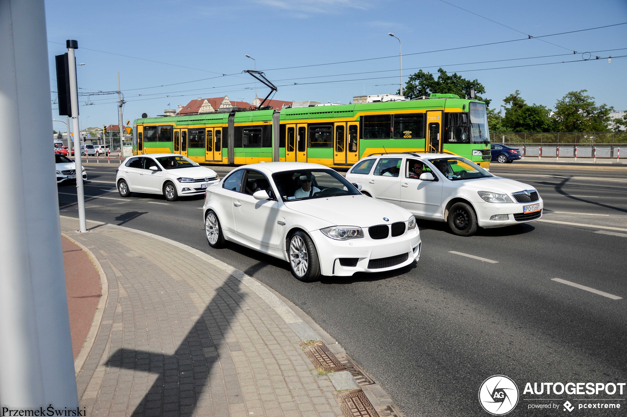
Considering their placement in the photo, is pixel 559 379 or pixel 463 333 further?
pixel 463 333

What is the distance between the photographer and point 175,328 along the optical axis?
15.8ft

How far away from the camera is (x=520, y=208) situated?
30.6 feet

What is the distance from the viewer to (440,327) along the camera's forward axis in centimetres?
502

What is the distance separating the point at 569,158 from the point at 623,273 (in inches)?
1582

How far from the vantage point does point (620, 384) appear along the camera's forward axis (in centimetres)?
376

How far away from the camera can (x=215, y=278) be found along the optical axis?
6727mm

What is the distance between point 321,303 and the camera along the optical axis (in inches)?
233

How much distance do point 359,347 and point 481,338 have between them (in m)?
1.19

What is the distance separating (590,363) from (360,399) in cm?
205

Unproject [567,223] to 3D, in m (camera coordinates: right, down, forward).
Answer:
(5.57, 0.33, 10.82)

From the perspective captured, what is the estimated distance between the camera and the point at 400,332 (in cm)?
491

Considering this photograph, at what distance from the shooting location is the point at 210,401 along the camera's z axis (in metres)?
3.44

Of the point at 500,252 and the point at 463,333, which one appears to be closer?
the point at 463,333

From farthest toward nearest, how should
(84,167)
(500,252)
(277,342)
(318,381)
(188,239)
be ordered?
(84,167)
(188,239)
(500,252)
(277,342)
(318,381)

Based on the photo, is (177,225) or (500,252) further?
(177,225)

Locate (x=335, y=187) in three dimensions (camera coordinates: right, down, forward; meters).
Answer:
(0.35, -0.34, 7.90)

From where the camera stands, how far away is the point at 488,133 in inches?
806

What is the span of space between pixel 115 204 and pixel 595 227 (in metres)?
13.7

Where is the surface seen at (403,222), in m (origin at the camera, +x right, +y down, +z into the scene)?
(1.23, 0.19, 6.72)

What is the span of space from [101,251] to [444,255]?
5.87 meters

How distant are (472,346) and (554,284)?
2490 millimetres

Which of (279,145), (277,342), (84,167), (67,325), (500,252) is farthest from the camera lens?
(84,167)
